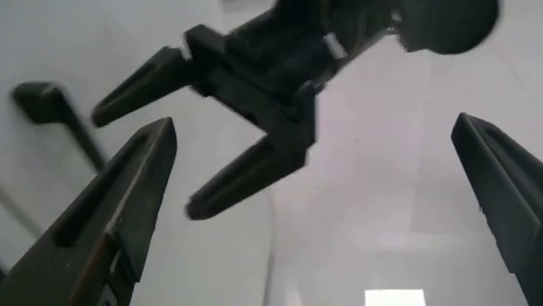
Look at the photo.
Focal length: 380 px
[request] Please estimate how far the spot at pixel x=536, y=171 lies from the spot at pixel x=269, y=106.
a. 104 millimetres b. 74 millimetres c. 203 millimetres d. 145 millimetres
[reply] d. 145 millimetres
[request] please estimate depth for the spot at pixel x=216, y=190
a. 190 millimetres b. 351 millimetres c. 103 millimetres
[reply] a. 190 millimetres
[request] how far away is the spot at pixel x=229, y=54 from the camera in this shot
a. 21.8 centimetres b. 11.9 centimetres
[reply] a. 21.8 centimetres
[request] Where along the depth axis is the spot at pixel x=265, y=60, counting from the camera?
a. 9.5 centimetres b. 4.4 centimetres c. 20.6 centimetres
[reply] c. 20.6 centimetres
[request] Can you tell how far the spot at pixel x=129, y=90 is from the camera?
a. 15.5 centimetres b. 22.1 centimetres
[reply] b. 22.1 centimetres
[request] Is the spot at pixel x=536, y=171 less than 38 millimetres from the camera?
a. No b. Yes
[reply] a. No
